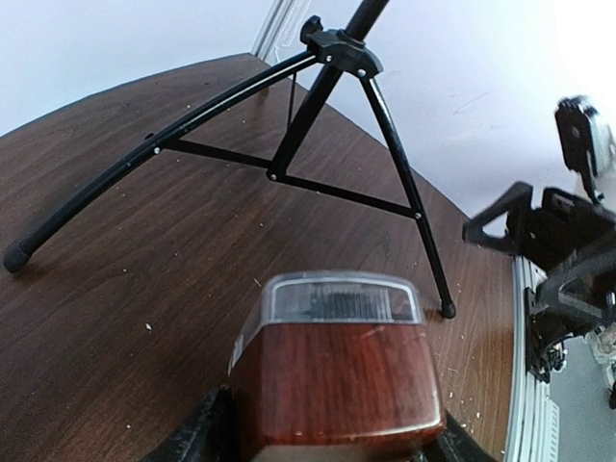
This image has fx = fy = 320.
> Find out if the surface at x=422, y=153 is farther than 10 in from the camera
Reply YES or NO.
YES
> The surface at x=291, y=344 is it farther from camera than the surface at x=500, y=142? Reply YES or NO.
NO
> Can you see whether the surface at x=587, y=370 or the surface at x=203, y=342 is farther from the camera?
the surface at x=587, y=370
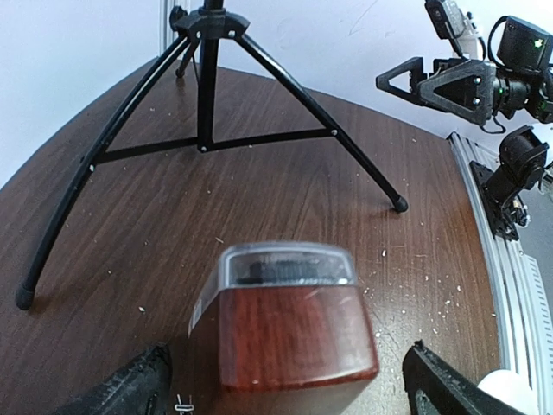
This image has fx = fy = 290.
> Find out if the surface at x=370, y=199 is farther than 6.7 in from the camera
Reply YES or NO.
YES
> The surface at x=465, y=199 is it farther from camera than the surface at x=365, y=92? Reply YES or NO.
NO
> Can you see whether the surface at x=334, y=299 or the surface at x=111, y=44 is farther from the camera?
the surface at x=111, y=44
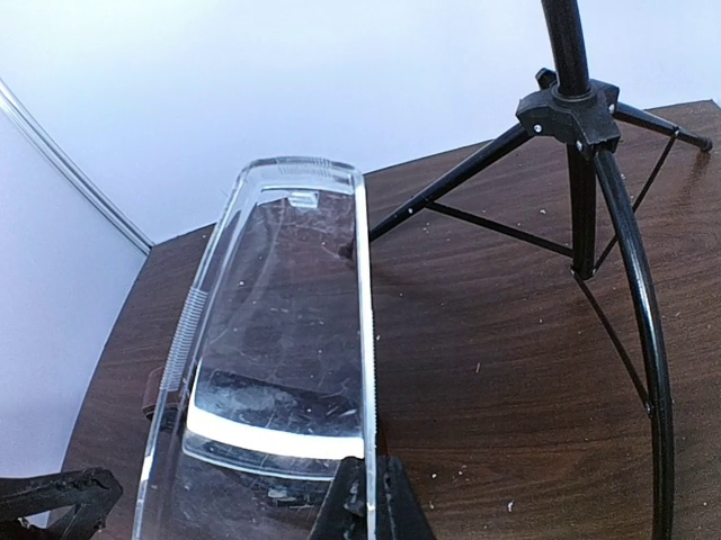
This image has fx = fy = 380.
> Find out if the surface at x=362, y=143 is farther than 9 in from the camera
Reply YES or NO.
YES
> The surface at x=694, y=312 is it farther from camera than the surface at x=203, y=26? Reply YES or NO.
NO
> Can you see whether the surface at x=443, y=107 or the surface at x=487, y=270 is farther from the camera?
the surface at x=443, y=107
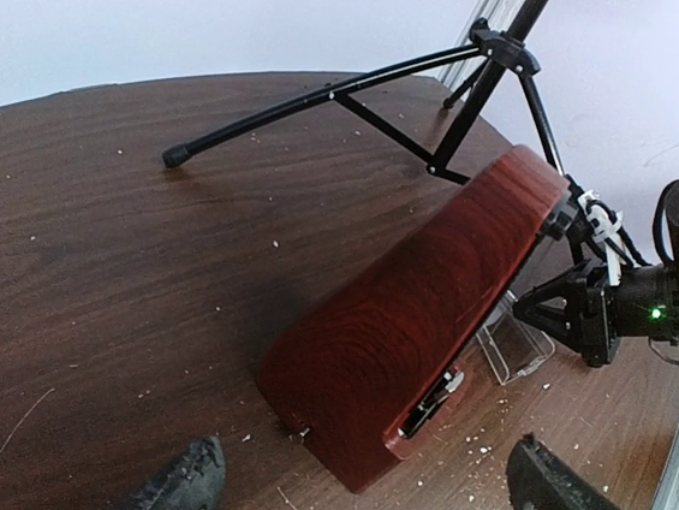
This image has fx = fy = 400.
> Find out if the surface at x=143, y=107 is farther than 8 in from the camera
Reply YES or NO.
YES
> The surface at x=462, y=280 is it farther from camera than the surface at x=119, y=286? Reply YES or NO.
NO
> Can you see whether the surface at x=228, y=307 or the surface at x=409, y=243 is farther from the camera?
the surface at x=228, y=307
